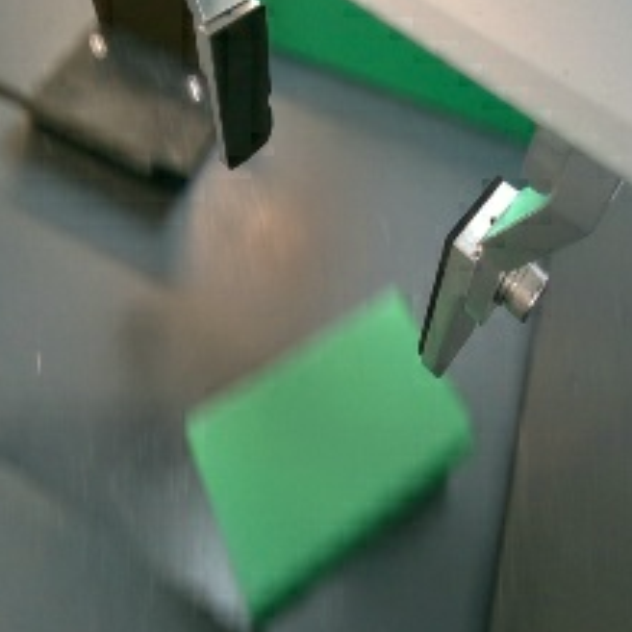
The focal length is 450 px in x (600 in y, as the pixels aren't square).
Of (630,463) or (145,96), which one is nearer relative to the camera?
(630,463)

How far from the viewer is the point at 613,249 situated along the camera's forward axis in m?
0.224

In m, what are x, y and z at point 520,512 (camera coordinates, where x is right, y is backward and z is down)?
(0.086, -0.189, 0.062)

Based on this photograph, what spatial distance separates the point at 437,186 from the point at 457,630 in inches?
7.35

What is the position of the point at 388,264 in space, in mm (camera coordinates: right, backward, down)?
(41, -255, -22)

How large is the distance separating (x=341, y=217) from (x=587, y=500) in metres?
0.162

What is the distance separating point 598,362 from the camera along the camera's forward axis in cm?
19.8

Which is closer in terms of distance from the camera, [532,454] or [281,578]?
[281,578]

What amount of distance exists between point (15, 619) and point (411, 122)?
0.285 meters

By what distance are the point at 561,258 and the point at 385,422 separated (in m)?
0.137

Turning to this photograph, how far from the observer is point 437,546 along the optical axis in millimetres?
195

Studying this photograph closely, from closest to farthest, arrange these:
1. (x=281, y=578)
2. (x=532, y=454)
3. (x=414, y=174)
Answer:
1. (x=281, y=578)
2. (x=532, y=454)
3. (x=414, y=174)

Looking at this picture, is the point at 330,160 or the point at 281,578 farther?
the point at 330,160

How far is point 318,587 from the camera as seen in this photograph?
0.185 metres

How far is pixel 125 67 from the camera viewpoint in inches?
11.86

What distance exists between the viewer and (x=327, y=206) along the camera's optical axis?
27.0cm

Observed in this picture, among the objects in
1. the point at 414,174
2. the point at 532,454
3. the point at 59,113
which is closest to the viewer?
the point at 532,454

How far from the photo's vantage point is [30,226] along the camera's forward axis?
252mm

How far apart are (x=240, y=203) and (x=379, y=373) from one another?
0.416ft

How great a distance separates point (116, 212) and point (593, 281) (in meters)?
0.258

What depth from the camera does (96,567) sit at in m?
0.166

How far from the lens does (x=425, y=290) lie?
0.249m

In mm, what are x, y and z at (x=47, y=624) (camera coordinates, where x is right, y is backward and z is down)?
(-87, -144, 75)
